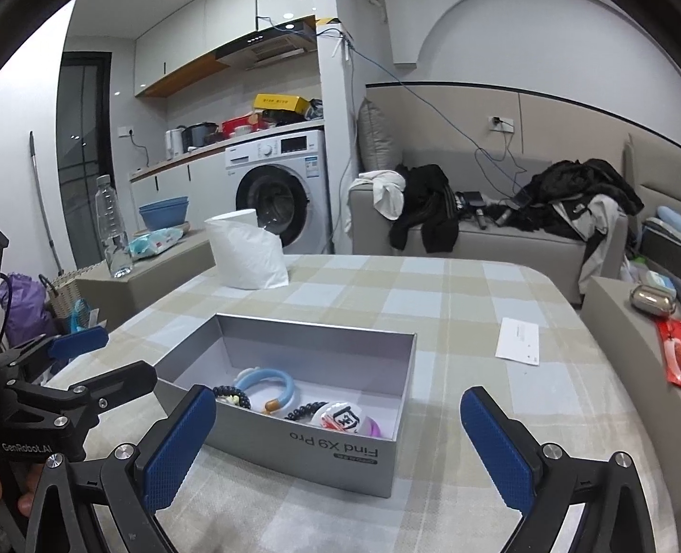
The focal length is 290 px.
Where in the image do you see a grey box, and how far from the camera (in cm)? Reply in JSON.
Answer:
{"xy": [331, 453], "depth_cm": 13.2}

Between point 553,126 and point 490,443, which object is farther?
point 553,126

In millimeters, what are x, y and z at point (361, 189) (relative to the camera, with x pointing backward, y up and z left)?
(-1213, 374, -89)

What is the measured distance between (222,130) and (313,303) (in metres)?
1.96

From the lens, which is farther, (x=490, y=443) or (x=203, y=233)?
(x=203, y=233)

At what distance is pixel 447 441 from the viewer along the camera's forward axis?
17.6 cm

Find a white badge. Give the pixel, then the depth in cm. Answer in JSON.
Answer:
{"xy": [341, 417], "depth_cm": 17.0}

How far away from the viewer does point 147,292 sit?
49.2 centimetres

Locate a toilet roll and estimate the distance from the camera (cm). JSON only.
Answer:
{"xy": [246, 253], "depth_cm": 47.0}

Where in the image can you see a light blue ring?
(286, 380)

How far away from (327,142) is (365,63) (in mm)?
682

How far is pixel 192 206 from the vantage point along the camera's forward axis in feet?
5.88

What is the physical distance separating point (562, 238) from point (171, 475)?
1408 mm

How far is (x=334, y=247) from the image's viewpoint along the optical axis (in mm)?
1572

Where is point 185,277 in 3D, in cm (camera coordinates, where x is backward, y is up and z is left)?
(-58.8, 0.3, 34.3)

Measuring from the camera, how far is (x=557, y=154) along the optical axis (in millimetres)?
1378

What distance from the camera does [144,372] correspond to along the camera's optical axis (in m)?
0.12

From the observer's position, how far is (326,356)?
0.23m

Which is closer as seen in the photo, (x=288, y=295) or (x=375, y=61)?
(x=288, y=295)

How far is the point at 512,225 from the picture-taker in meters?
1.14

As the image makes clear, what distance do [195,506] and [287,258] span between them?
509 mm
